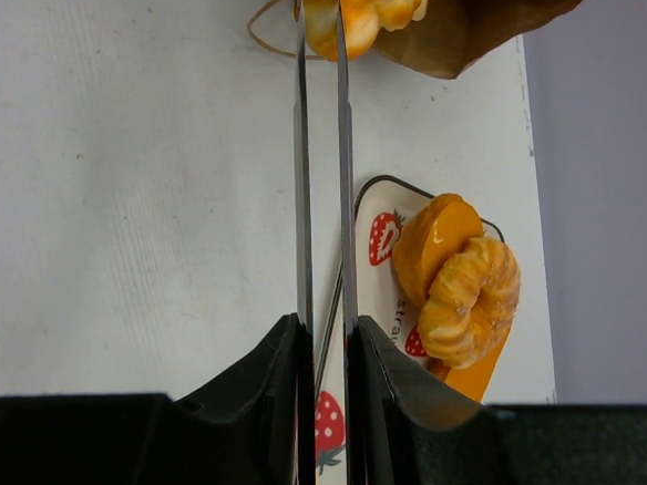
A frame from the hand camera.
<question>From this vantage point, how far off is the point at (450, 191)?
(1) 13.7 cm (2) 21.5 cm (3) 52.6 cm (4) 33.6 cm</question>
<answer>3</answer>
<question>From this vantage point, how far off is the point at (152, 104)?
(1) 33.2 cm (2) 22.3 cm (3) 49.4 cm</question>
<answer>1</answer>
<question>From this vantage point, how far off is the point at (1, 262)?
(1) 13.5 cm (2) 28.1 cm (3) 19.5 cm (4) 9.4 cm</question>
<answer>2</answer>
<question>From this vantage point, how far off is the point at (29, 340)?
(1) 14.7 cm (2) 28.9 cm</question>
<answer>2</answer>
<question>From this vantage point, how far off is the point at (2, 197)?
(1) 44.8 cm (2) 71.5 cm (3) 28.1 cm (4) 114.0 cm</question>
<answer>3</answer>
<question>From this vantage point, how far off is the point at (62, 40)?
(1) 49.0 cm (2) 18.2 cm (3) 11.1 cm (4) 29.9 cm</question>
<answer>4</answer>
